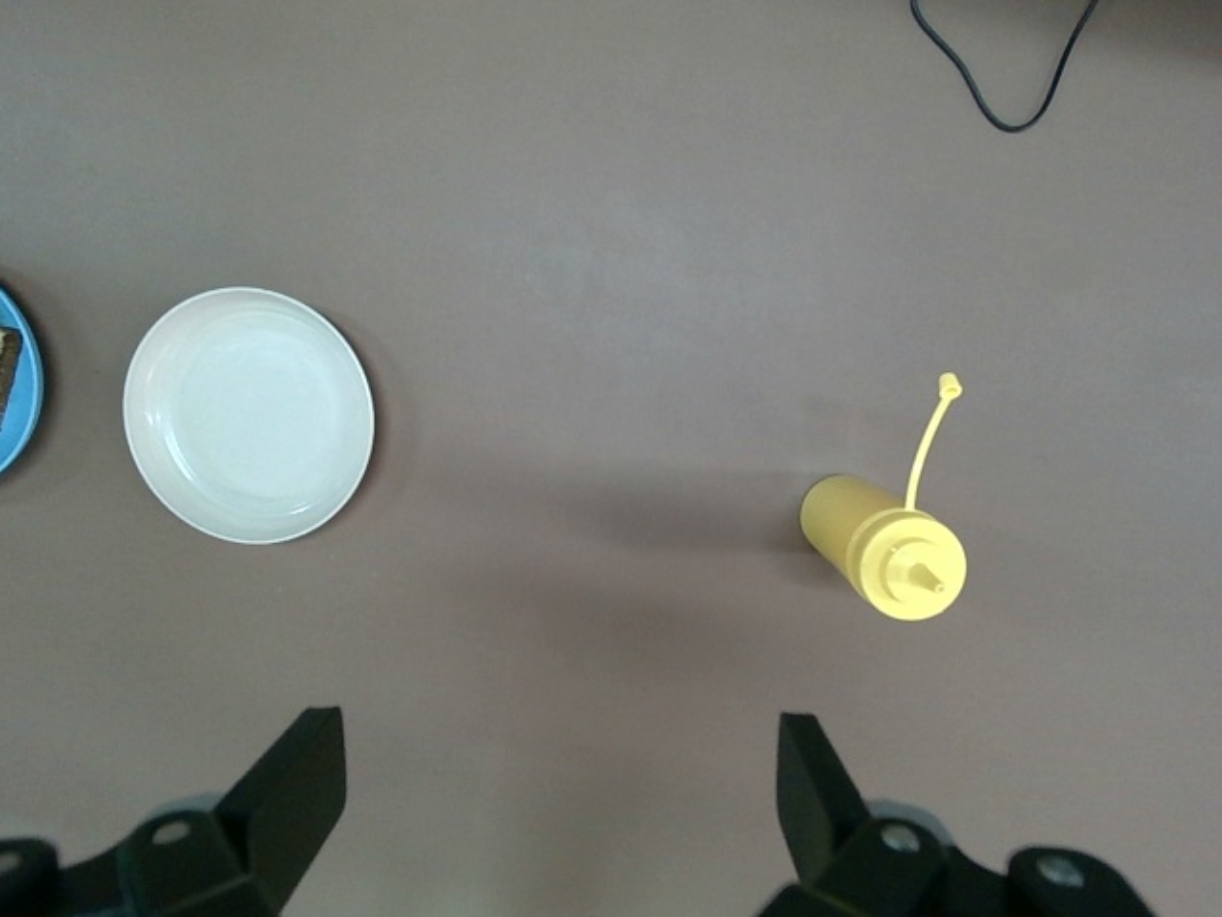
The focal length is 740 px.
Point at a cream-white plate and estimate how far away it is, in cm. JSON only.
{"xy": [249, 402], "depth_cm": 58.5}
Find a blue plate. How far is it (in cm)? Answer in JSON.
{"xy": [20, 425], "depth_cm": 59.1}
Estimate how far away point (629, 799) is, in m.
0.619
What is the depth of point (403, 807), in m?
0.629
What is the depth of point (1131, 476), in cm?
56.8
